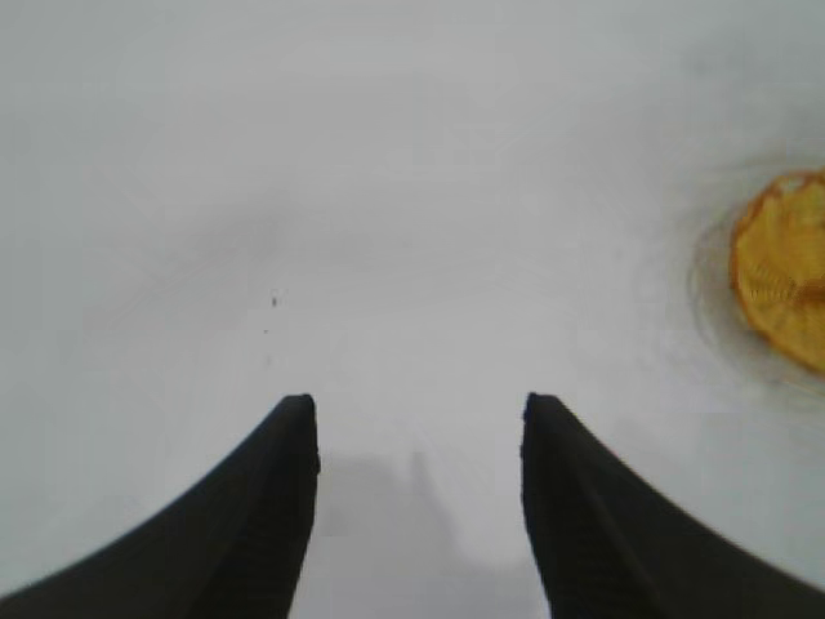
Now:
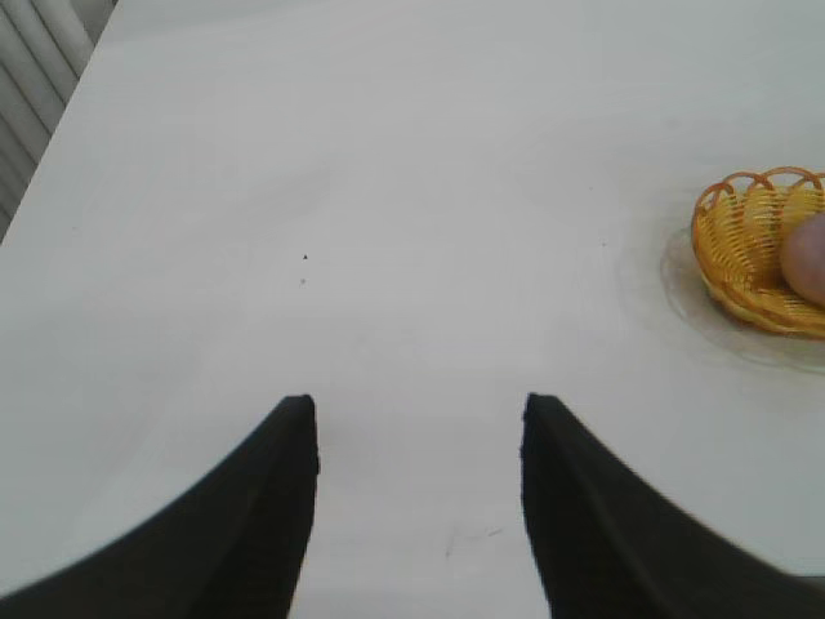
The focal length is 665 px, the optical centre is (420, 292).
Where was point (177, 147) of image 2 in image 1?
[107, 146]
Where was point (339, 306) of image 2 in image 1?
[322, 356]
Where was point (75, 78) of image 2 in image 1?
out of view
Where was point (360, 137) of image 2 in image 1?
[324, 111]
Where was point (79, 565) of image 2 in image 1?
on the gripper
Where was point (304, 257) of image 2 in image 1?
[276, 292]
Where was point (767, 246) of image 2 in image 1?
[819, 252]
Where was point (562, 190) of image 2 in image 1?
[573, 171]
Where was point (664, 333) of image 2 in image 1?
[690, 364]
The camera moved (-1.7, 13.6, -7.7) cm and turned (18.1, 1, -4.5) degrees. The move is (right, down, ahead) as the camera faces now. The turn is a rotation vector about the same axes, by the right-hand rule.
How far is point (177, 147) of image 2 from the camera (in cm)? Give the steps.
Match in image 1: (107, 146)
Lens distortion: small
With the camera's turn undone = (107, 146) rotated by (-18.1, -1, 4.5) degrees = (104, 334)
Shift in y = 334 − 147 = 187 px
Pixels from centre = 334 − 292 = 42 px
Depth = (focal length × move down − pixels from centre × move ahead) ÷ shift = (665 × 13.6 − 42 × (-7.7)) ÷ 187 = (9044 − (-323.4)) ÷ 187 = 9367.4 ÷ 187 = 50.1 cm
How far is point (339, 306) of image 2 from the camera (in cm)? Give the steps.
Match in image 1: (322, 356)
Lens distortion: small
With the camera's turn undone = (322, 356) rotated by (-18.1, -1, 4.5) degrees = (287, 573)
Shift in y = 573 − 306 = 267 px
Pixels from centre = 573 − 292 = 281 px
Depth = (focal length × move down − pixels from centre × move ahead) ÷ shift = (665 × 13.6 − 281 × (-7.7)) ÷ 267 = (9044 − (-2163.7)) ÷ 267 = 11207.7 ÷ 267 = 42.0 cm
